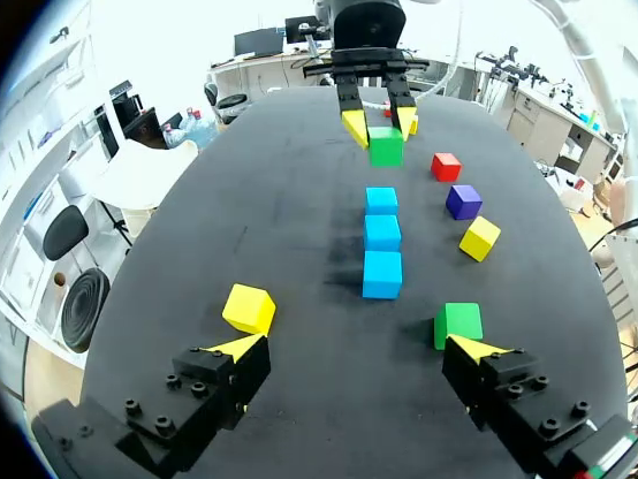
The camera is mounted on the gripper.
Comparing how far the red cube seen at (445, 166) and the purple cube seen at (463, 200) are from the camera, the nearer is the purple cube.
To grasp the blue cube seen at (384, 272), the gripper must open about 3.0 cm.
